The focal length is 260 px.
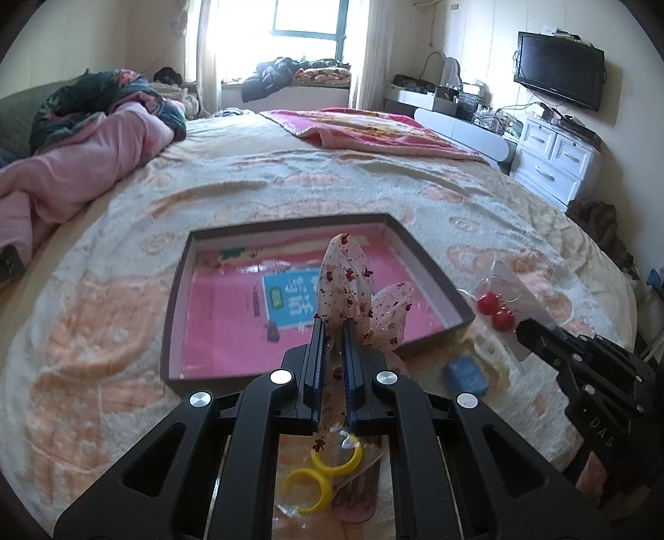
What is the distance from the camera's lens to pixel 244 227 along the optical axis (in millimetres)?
345

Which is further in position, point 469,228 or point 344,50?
point 344,50

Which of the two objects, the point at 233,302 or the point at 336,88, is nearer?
the point at 233,302

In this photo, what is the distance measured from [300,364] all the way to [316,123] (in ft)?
3.98

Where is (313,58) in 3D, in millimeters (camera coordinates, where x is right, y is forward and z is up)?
(-225, 2393, 2582)

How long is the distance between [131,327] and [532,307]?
387 mm

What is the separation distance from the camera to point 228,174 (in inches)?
22.23

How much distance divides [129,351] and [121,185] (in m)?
0.59

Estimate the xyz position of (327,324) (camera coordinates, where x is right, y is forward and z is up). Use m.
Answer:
(-0.002, 0.121, -0.026)

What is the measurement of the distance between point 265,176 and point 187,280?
0.36 m

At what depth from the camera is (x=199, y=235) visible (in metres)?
0.33

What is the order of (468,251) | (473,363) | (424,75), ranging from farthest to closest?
1. (424,75)
2. (468,251)
3. (473,363)

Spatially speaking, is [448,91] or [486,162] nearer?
[486,162]

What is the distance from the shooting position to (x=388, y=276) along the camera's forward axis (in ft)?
1.10

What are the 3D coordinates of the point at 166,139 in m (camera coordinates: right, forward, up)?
(-0.639, 0.760, 0.499)

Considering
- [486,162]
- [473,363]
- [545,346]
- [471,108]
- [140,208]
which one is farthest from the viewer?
[471,108]

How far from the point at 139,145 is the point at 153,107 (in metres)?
0.32

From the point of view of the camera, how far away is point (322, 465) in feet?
0.47

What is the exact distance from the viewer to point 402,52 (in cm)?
211.7

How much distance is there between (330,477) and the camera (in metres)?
0.14

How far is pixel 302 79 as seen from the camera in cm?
219.8

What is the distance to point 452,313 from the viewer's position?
273 mm

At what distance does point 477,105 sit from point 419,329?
94.32 inches
